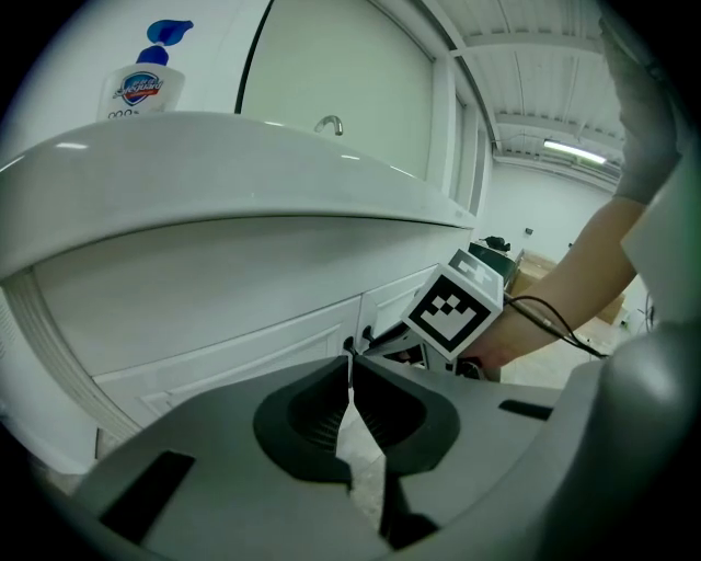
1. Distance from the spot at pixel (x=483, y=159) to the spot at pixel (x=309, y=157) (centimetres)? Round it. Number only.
393
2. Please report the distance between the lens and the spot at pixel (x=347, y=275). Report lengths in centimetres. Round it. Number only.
18
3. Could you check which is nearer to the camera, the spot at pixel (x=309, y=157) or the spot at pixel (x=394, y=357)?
spot at pixel (x=309, y=157)
